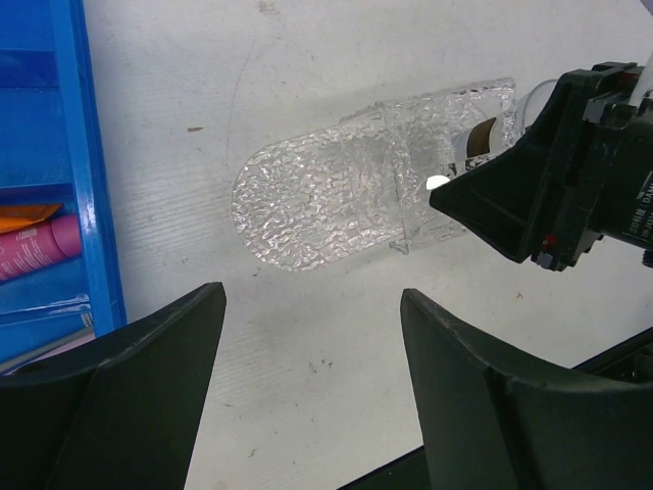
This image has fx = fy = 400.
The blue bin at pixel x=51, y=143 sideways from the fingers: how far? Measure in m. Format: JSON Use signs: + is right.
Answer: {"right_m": -0.200}
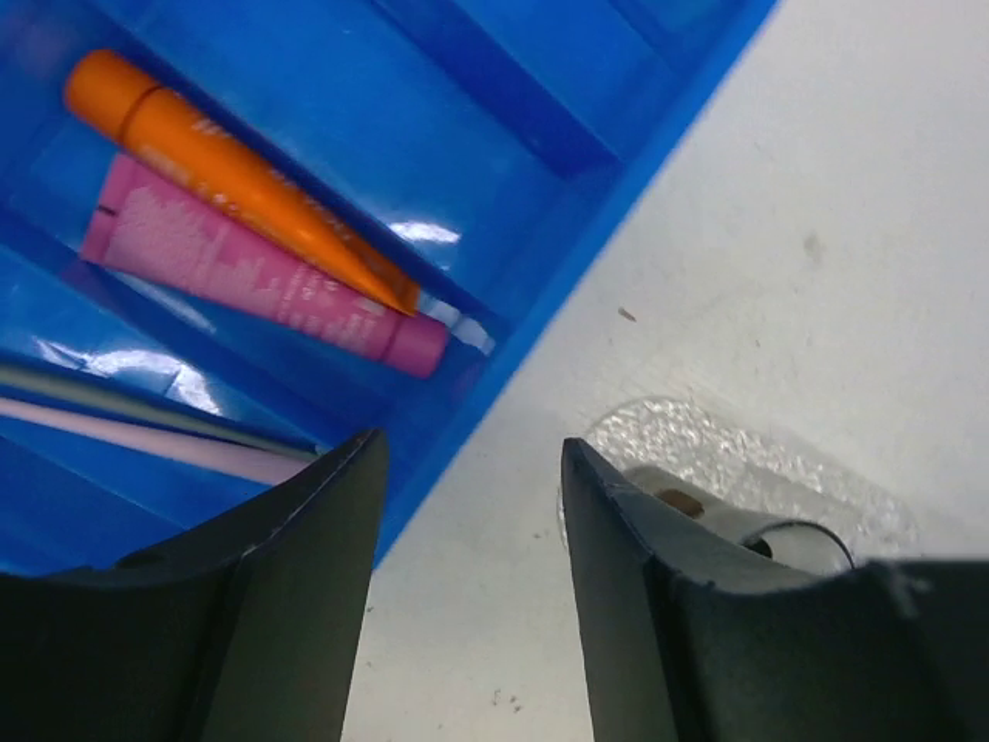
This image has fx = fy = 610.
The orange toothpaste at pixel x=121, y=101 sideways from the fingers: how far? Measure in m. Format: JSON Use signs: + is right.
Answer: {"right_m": -0.132}
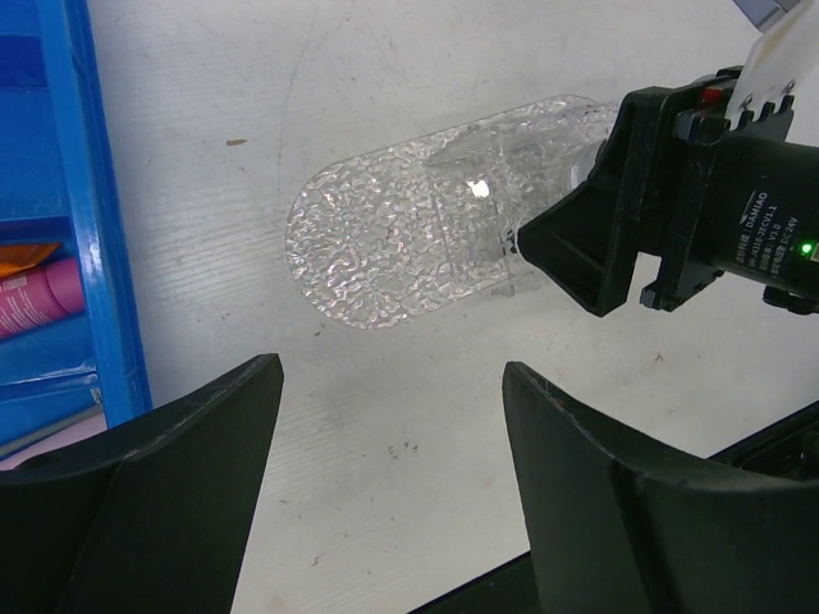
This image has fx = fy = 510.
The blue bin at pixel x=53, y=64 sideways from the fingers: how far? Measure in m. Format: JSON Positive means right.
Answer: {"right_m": -0.147}
